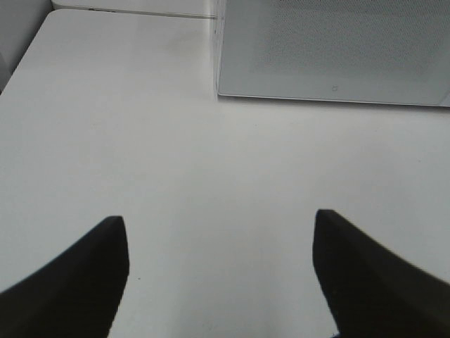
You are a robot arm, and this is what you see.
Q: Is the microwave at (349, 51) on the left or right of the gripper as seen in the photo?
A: Right for the microwave at (349, 51).
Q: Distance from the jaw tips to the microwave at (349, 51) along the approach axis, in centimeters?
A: 39.4 cm forward.
